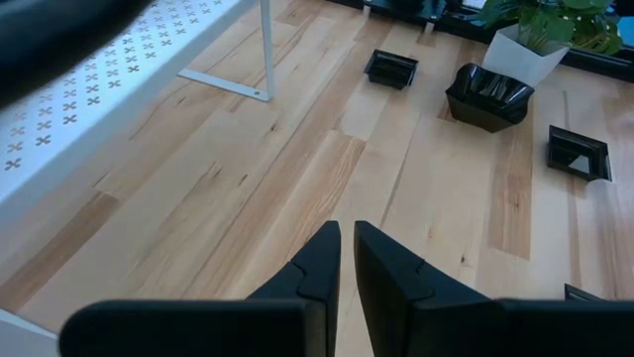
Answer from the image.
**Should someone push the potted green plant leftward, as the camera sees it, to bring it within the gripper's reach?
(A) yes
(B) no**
A

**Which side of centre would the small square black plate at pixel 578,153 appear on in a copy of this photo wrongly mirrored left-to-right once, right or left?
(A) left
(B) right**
A

